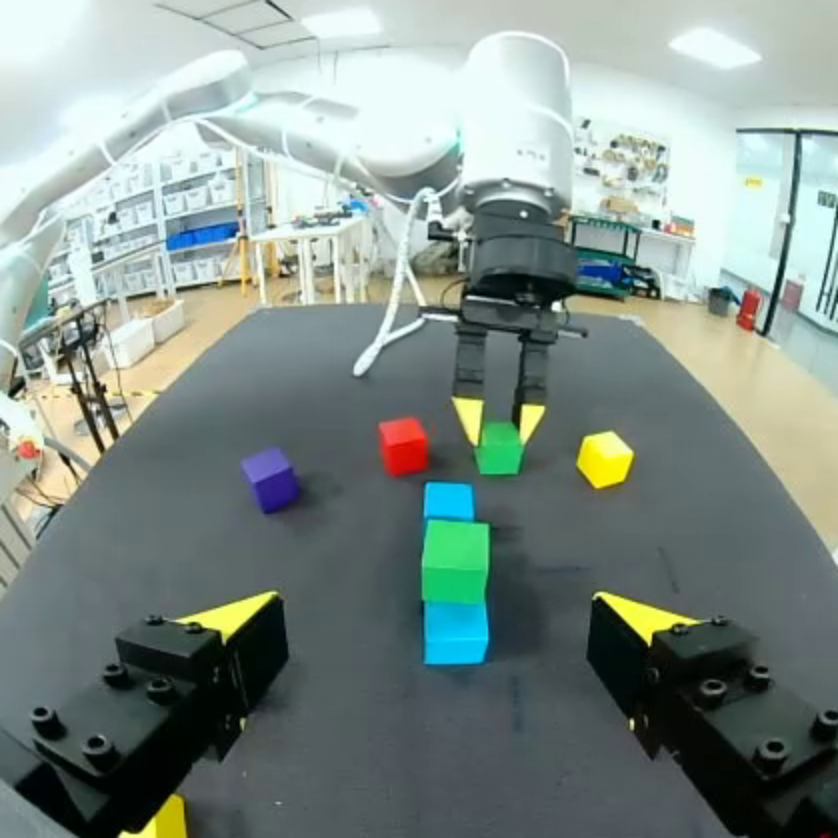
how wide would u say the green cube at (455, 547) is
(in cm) 2.9 cm.
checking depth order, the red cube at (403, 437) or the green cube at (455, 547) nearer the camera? The green cube.
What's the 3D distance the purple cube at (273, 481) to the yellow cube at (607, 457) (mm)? 243 mm.
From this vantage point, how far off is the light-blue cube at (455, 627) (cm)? 18.9 cm.
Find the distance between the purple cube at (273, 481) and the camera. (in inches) 10.8 in.
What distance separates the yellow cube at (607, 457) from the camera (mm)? 305 mm.
